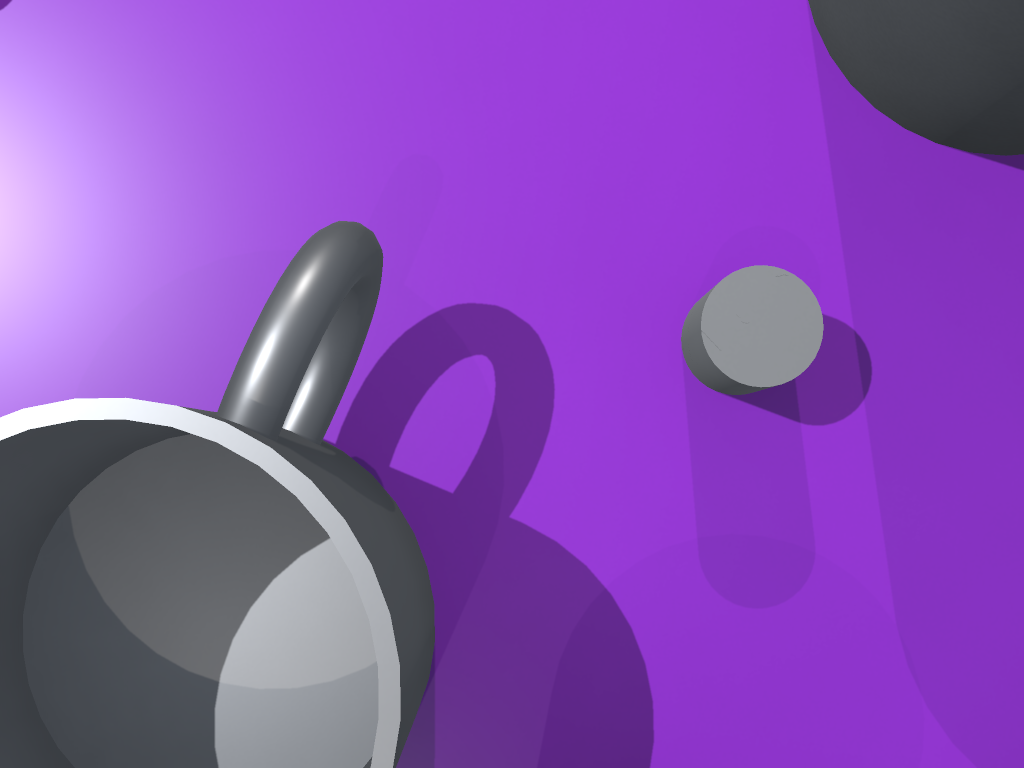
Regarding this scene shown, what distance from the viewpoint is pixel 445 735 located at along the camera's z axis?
0.26m

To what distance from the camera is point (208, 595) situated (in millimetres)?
257

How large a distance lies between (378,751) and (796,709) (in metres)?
0.11

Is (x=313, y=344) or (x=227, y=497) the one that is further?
(x=227, y=497)

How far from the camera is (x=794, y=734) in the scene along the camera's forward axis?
259 millimetres

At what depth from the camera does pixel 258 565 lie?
0.843ft

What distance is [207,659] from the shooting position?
0.26m

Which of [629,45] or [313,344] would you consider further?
[629,45]

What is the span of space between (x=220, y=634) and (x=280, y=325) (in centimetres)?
8.7

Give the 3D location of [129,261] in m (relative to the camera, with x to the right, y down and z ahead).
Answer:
(-0.076, -0.024, 0.264)

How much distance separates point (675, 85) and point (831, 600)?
0.11m

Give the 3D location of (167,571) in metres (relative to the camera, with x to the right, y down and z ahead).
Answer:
(-0.066, 0.036, 0.257)

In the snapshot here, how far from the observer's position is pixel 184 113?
0.27 meters

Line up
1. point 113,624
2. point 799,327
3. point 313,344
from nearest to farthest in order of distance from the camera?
point 313,344 < point 799,327 < point 113,624

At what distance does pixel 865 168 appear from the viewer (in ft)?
0.87

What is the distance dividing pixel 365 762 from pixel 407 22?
0.477 ft

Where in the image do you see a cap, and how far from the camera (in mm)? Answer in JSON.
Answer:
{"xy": [752, 331], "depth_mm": 235}

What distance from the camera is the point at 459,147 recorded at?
0.27 m
